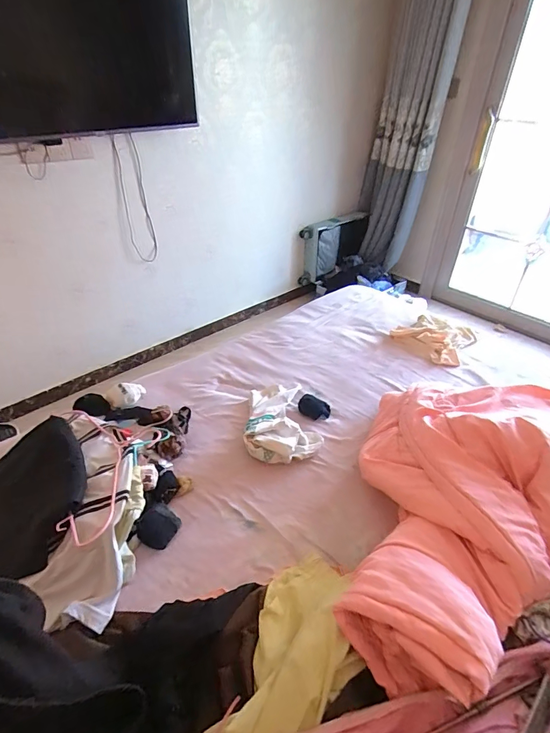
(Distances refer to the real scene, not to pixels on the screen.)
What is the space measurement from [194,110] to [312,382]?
3.861 feet

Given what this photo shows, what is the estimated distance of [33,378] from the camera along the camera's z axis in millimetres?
1732

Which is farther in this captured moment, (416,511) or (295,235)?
(295,235)

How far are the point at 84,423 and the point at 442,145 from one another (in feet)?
7.535

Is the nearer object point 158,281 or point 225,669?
point 225,669

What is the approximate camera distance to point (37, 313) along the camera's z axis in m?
1.675

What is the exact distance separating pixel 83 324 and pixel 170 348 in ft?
1.515

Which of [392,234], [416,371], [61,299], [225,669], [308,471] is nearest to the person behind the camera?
[225,669]

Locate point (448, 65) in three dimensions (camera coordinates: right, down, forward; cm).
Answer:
(80.6, -139.8, 181.2)

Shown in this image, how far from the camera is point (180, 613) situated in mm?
724

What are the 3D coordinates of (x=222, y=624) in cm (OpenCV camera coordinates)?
(-9.3, 45.8, 69.2)

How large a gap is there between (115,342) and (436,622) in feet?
5.840

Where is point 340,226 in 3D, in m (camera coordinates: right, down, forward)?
(0.396, -0.849, 2.363)

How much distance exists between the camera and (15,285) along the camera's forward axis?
61.48 inches

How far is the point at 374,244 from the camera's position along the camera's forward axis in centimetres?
239.2

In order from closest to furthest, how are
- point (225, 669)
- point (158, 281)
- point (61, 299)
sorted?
1. point (225, 669)
2. point (61, 299)
3. point (158, 281)

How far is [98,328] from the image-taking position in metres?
1.858

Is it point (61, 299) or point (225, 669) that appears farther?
point (61, 299)

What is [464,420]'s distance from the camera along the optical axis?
82.3cm

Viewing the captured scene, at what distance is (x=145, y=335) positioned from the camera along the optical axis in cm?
200.5

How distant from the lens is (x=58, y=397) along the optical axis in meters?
1.806

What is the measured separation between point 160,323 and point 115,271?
13.87 inches

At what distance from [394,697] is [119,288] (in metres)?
1.779
